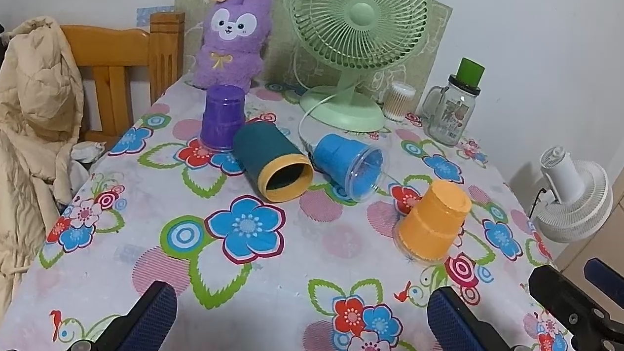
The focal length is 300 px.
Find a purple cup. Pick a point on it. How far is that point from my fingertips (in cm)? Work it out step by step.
Where the fingertips would meet: pixel (299, 276), depth ≈ 13.1 cm
Purple cup: pixel (223, 115), depth ≈ 38.0 cm
Ahead = object depth − fingertip depth = 38.0 − 13.1 = 24.9 cm
Right of the fingertips ≈ -10.0 cm
Down from the fingertips ≈ -14.2 cm
Straight-line distance = √(ahead² + right² + down²) = √(24.9² + (-10.0)² + (-14.2)²) = 30.4 cm
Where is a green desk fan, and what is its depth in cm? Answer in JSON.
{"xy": [356, 25], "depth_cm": 38.2}
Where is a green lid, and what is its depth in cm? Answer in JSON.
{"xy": [470, 72], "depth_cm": 49.3}
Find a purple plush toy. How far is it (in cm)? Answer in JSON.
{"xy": [235, 40], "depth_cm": 50.2}
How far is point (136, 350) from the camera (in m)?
0.075
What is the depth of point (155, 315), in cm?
9.0
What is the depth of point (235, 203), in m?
0.344
